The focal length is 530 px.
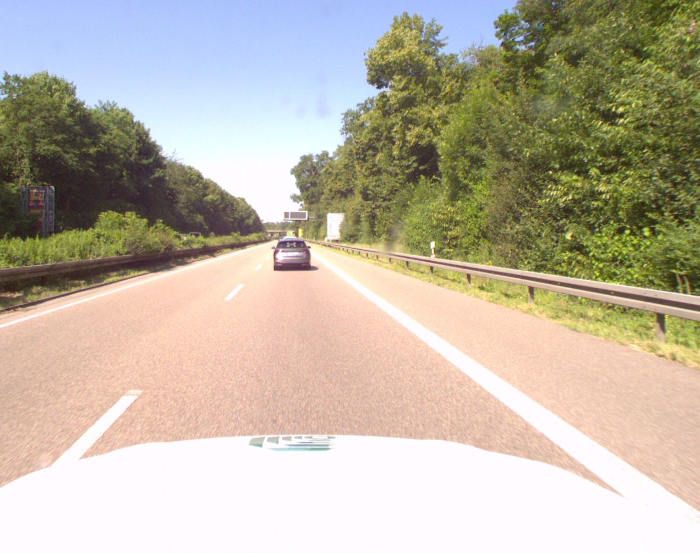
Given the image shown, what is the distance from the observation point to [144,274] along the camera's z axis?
71.1 ft

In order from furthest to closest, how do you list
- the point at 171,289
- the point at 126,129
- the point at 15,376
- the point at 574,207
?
the point at 126,129 > the point at 171,289 > the point at 574,207 > the point at 15,376

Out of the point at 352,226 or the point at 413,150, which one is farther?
the point at 352,226

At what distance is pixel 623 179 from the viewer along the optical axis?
1414 cm

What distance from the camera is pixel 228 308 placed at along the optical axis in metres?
11.4

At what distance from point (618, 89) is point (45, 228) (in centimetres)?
4712

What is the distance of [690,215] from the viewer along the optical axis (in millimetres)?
11085

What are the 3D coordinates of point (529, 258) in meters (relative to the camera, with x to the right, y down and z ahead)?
(4.99, -0.55, 16.00)

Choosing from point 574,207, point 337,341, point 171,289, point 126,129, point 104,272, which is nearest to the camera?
point 337,341

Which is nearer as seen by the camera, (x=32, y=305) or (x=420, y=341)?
(x=420, y=341)

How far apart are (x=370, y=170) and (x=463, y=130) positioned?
2465 centimetres

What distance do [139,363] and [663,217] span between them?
11.0 metres

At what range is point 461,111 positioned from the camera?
23.6 metres

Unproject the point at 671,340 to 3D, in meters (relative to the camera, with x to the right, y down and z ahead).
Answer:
(4.11, 0.79, 7.64)

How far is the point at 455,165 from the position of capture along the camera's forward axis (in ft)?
77.0

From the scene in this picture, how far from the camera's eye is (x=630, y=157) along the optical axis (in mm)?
13352

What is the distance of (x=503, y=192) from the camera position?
1745 cm

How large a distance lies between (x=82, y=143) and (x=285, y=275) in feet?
139

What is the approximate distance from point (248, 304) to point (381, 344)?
5.18m

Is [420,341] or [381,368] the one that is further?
[420,341]

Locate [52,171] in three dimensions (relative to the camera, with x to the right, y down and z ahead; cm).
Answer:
(-3184, -1094, 5258)

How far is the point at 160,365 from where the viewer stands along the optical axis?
6.32 metres

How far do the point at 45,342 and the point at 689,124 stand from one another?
12.8 metres
